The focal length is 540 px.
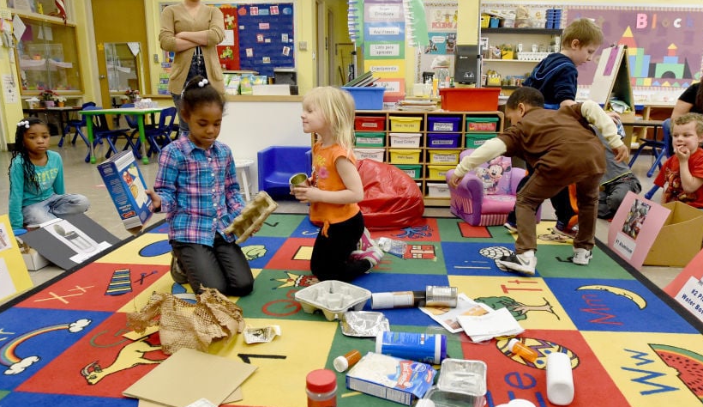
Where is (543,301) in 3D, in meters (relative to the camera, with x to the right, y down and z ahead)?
(0.96, 0.49, 2.61)

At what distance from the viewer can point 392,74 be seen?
18.3 feet

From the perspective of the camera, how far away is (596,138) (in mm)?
3005

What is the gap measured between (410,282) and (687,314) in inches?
53.1

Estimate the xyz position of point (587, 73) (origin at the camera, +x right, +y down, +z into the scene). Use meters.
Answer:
(3.93, -2.15, 8.85)

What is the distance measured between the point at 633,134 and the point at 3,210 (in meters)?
8.77

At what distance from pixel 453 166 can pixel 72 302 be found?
3.14 m

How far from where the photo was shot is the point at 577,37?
11.7 feet

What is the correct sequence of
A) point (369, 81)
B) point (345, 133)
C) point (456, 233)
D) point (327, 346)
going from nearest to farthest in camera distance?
point (327, 346) → point (345, 133) → point (456, 233) → point (369, 81)

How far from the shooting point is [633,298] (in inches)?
104

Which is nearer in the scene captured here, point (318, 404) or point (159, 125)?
point (318, 404)

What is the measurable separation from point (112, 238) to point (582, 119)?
10.1ft

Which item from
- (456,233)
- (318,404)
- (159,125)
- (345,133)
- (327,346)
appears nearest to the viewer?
(318,404)

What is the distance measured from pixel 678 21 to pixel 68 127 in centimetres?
1022

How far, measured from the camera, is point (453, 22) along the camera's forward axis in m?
8.56

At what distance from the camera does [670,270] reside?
311 cm

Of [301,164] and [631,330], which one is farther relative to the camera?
[301,164]

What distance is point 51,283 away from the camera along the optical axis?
9.56ft

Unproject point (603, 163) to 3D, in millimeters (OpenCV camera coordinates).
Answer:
(1451, -227, 3019)

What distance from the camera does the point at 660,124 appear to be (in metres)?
6.04

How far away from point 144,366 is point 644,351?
78.6 inches

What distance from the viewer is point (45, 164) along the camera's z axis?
3.62 meters
